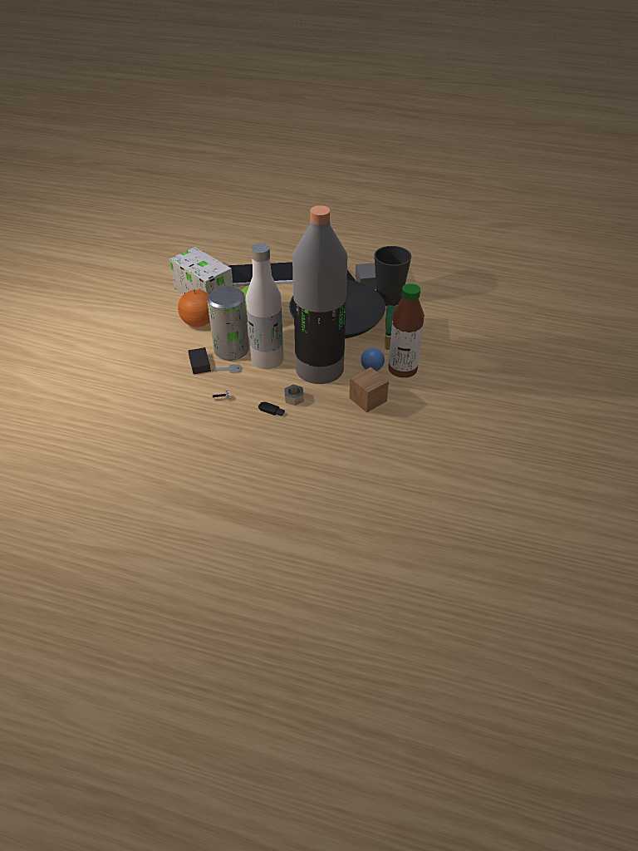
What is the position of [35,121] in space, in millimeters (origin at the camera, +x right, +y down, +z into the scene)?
(-834, -892, 2097)

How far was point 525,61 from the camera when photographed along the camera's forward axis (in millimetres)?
2470

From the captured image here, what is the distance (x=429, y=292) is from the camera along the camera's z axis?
1.471m

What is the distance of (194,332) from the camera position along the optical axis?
137.6 cm

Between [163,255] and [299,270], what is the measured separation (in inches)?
22.25

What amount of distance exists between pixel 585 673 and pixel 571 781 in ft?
0.445

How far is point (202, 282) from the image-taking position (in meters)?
1.384

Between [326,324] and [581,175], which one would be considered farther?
[581,175]

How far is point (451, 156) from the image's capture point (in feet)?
6.337

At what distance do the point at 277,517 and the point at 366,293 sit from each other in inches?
22.07

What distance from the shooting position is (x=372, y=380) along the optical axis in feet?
3.953

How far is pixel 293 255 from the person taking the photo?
1.130 metres

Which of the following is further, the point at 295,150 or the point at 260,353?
the point at 295,150

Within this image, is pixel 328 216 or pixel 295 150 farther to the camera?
pixel 295 150

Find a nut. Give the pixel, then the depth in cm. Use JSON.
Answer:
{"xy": [294, 391], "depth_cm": 124.3}

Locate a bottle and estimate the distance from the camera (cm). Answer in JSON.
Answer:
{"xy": [406, 333], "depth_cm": 121.1}

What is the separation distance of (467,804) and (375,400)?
63.2cm

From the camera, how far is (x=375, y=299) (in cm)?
140.3

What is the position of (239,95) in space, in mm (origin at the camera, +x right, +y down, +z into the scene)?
(-250, -1040, 2248)
